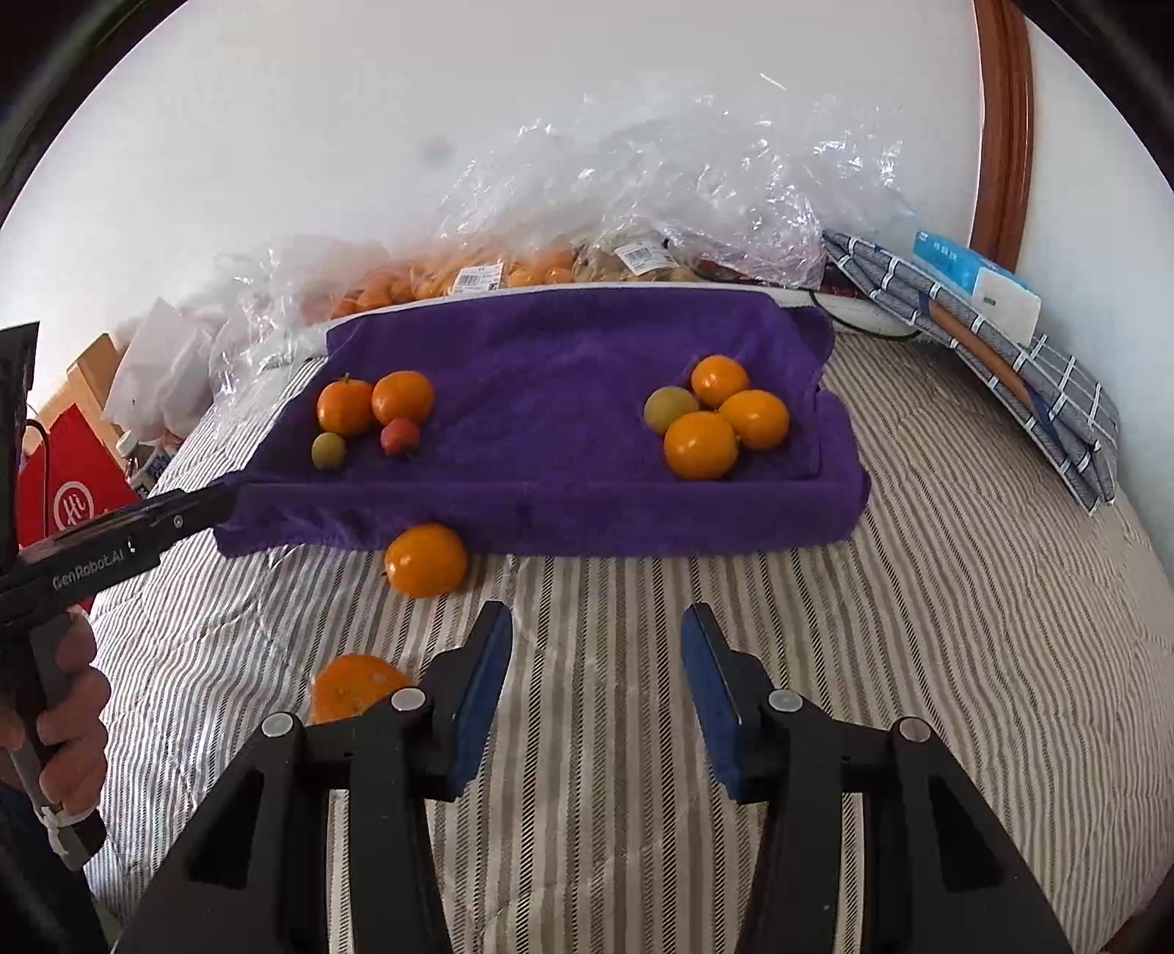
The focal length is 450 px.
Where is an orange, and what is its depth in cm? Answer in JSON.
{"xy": [698, 442], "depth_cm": 19.7}
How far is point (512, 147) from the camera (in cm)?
35.4
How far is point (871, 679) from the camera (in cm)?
14.5
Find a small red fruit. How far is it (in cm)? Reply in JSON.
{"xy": [401, 435], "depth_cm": 23.8}
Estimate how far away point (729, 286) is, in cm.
32.3
